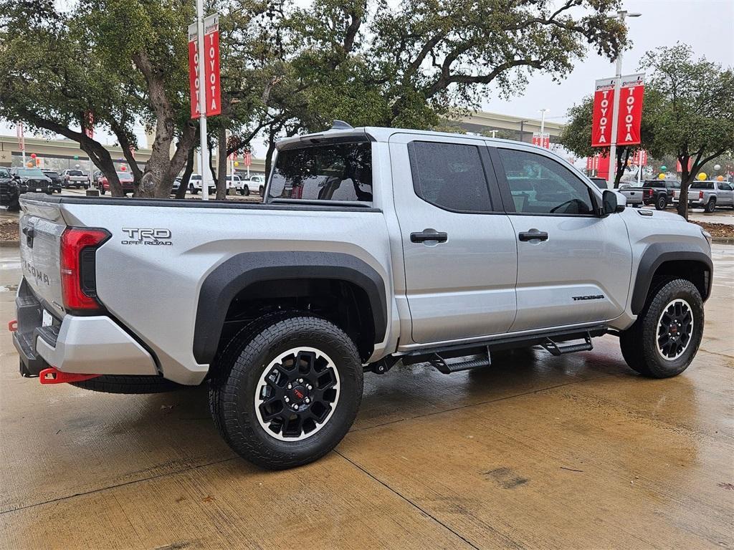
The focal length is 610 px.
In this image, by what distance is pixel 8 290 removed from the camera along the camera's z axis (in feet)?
28.5

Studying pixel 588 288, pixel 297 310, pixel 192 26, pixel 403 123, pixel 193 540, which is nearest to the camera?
pixel 193 540

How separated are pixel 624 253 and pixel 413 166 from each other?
194 centimetres

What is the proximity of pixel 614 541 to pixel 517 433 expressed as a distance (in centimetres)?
122

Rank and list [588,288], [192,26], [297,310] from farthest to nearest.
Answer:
1. [192,26]
2. [588,288]
3. [297,310]

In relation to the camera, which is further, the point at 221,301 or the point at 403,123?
the point at 403,123

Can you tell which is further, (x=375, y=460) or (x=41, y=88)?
(x=41, y=88)

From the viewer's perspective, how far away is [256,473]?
3330mm

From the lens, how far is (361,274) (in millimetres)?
3396

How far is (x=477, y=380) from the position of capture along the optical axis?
200 inches

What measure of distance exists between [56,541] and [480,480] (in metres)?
2.03

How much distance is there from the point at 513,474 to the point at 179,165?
1586 cm

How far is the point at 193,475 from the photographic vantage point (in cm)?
328

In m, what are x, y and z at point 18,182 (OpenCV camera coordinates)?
(-14.51, -3.83, 25.56)

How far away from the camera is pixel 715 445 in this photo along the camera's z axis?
3742 millimetres

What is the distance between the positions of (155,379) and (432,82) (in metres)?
16.3

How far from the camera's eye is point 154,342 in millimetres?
2902

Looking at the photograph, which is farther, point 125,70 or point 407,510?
point 125,70

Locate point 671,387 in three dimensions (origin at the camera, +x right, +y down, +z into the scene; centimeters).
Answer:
(241, 90, 488)

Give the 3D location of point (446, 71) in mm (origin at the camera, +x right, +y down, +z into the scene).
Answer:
(2282, -5876, 17703)

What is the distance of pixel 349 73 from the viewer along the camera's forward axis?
16.7 meters

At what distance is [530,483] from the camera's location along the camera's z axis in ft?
10.5

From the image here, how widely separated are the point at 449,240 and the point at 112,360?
2.01 metres
